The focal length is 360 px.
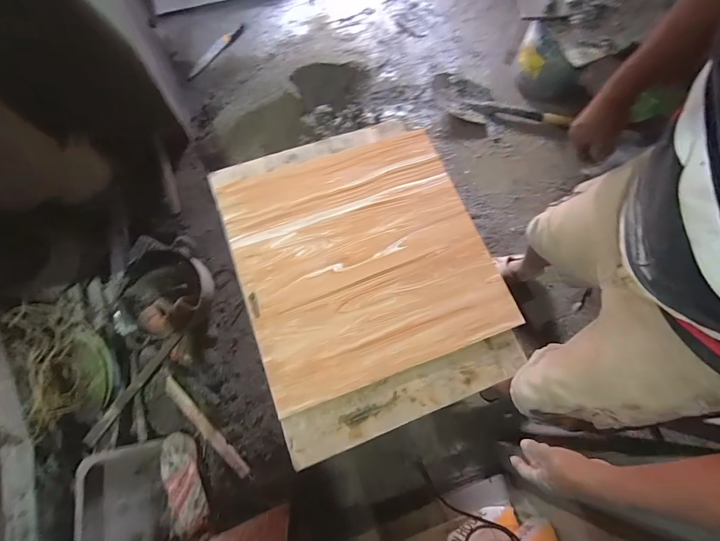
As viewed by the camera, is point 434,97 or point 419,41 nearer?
point 434,97

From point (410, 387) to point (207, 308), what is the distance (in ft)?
2.594

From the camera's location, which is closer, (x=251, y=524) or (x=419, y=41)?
(x=251, y=524)

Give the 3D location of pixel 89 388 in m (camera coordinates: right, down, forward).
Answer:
(-0.857, 0.372, 1.127)

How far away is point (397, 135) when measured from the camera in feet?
3.603

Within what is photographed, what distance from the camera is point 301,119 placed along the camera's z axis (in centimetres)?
142.2

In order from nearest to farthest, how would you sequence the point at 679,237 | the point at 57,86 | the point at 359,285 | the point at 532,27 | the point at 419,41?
1. the point at 679,237
2. the point at 359,285
3. the point at 57,86
4. the point at 532,27
5. the point at 419,41

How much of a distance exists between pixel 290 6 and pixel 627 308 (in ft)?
7.050

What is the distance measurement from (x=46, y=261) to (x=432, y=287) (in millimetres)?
1251

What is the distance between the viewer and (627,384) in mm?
527

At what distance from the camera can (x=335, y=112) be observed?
151.0 centimetres

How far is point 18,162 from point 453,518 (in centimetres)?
174.2

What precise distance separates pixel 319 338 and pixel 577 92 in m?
1.706

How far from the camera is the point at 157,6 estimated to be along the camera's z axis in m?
2.016

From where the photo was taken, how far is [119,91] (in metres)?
1.273

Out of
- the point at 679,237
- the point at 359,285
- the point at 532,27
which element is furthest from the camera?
the point at 532,27

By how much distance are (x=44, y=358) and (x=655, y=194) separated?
57.30 inches

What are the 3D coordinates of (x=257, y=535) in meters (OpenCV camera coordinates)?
(-0.290, 0.746, 1.003)

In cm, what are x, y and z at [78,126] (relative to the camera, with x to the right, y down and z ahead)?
(-95.6, -48.9, 121.3)

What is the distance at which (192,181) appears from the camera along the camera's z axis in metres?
1.534

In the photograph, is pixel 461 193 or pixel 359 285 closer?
pixel 359 285

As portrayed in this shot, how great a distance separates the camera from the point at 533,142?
1.633 meters

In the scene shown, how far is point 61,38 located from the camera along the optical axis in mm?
1048
